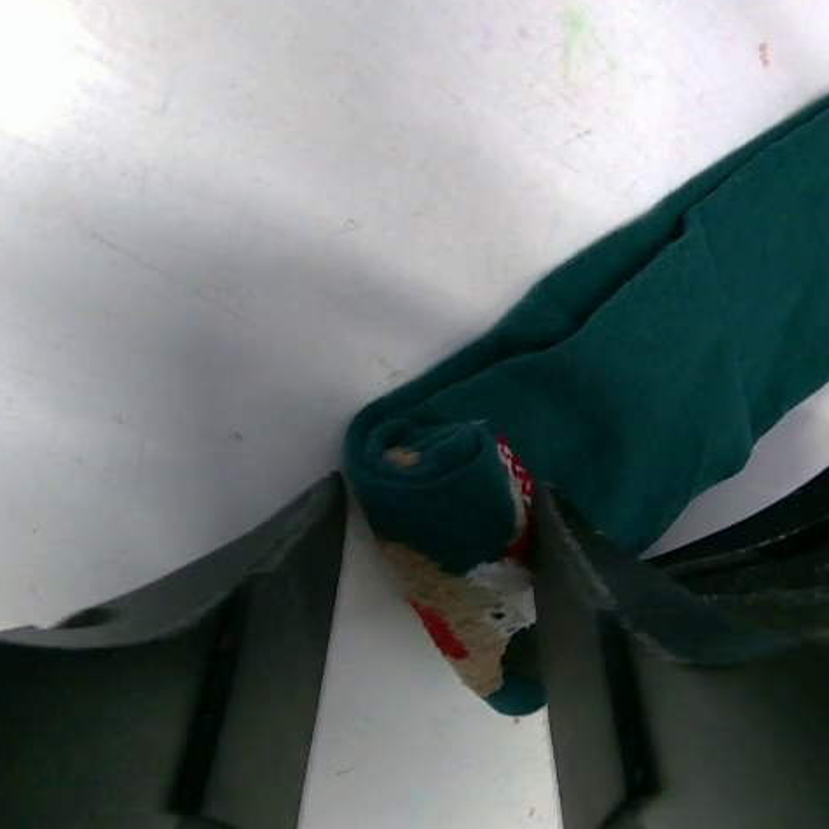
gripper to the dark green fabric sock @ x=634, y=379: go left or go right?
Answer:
Right
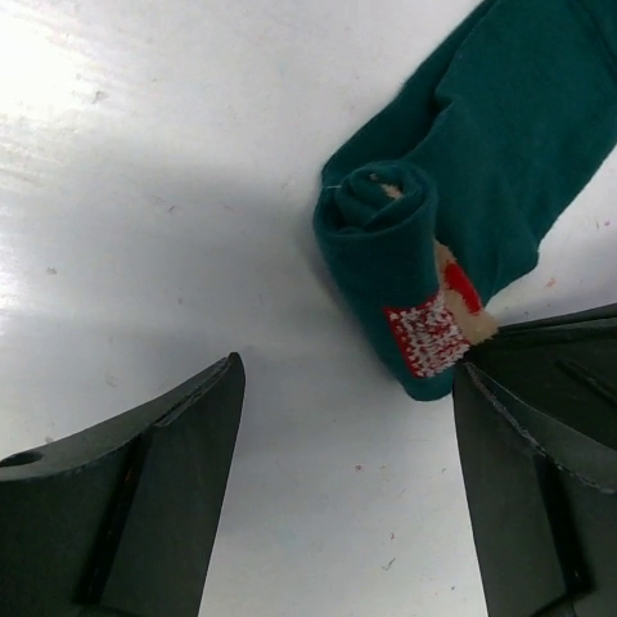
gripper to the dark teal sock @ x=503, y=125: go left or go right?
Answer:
Right
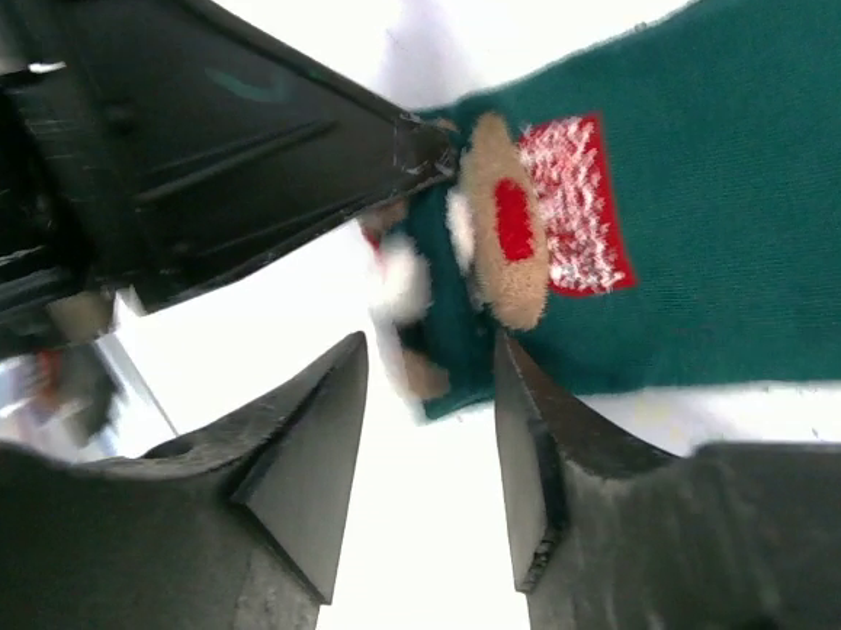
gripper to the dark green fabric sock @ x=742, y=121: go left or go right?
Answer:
Right
